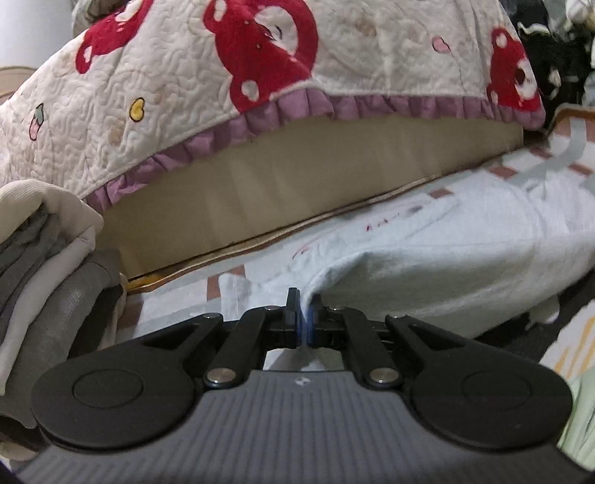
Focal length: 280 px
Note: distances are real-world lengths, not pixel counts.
**Let me check the distance from the spot at (114, 195) to the spot at (274, 38).**
0.390 m

**what is distance of the spot at (231, 134) to the camera**
0.452 m

**What's the distance from my viewpoint to the spot at (118, 295)?**
0.402 m

**Distance between the spot at (248, 206) and the spot at (118, 295) please**
0.295 m

